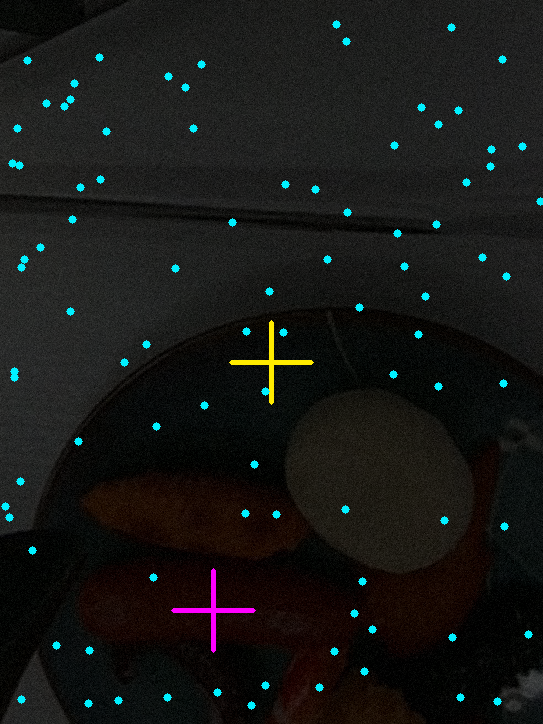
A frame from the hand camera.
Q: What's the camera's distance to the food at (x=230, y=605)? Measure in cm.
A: around 30.0cm
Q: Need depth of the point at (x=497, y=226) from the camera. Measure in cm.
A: around 29.2cm
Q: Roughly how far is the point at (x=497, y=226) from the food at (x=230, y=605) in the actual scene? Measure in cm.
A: around 15.5cm
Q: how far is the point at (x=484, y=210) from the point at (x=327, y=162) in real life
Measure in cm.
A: around 5.4cm
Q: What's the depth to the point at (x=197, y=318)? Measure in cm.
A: around 30.3cm
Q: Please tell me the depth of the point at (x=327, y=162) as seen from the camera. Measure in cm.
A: around 28.6cm
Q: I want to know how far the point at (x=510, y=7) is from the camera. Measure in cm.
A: around 27.0cm
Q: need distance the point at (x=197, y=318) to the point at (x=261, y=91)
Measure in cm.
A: around 8.1cm
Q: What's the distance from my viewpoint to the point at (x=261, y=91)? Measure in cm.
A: around 27.9cm
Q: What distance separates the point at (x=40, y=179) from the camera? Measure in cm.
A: around 28.9cm
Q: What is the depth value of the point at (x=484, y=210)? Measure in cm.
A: around 29.0cm
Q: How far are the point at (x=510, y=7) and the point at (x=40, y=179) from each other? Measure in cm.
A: around 16.4cm
